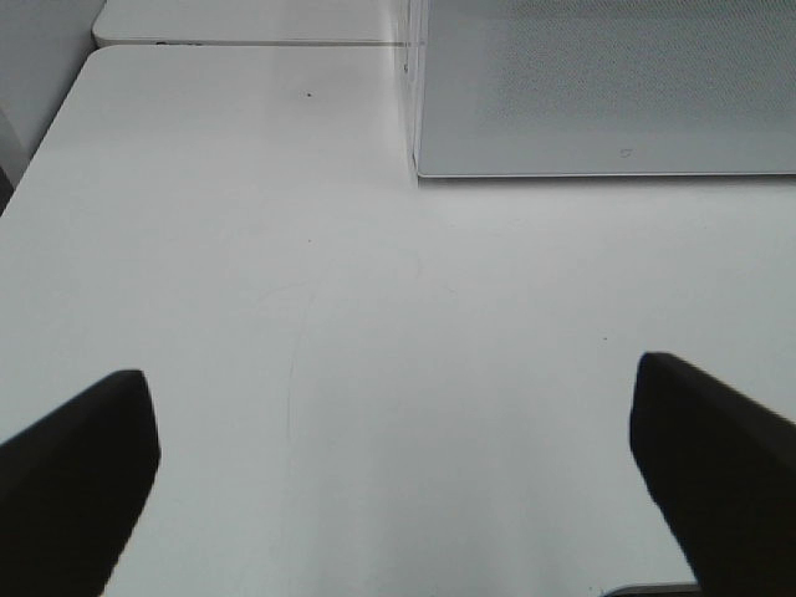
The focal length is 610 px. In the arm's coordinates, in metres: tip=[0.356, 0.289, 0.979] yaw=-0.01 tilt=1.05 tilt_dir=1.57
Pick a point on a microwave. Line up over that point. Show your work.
Microwave: at (524, 87)
Where the gripper would land: below the picture
Offset right in the picture ≈ 0.099 m
Offset up in the picture ≈ 0.342 m
Picture right, in the arm's axes = (cos(yaw), sin(yaw)) = (cos(-0.01), sin(-0.01)) = (1.000, -0.010)
Picture up, in the arm's axes = (-sin(yaw), cos(yaw)) = (0.010, 1.000)
Move = offset right · picture right + offset up · picture up = 0.099 · (1.000, -0.010) + 0.342 · (0.010, 1.000) = (0.102, 0.341) m
New position = tip + move = (0.356, 0.289) + (0.102, 0.341) = (0.458, 0.630) m
Distance to move = √(0.102² + 0.341²) = 0.356 m
Lined up to begin with (within 0.02 m)? 0.356 ≥ 0.02, so no
